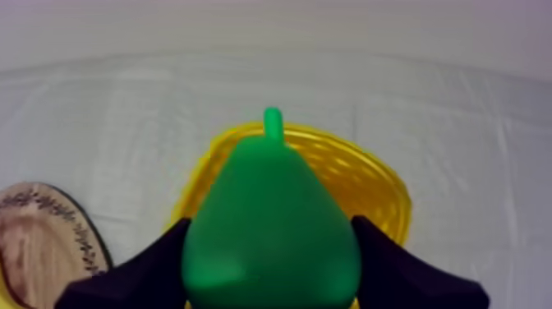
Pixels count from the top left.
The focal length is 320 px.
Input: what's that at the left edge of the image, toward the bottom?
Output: It's part of a round, plate-like item with a dark leafy pattern around its rim.
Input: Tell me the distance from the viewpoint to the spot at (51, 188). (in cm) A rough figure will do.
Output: ~32 cm.
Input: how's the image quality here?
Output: Blurry and soft, fairly dim.
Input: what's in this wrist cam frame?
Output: A green pear-shaped object with a stem is up close between dark gripper fingers, with a yellow basket behind it and part of a round patterned item on a pale surface.
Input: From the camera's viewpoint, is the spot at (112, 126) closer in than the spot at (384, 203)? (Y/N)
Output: N.
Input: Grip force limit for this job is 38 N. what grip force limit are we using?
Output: The grip force limit is 38 N.
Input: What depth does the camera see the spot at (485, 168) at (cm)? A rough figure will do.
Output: ~36 cm.
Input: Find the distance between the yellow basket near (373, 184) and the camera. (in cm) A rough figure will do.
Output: ~27 cm.
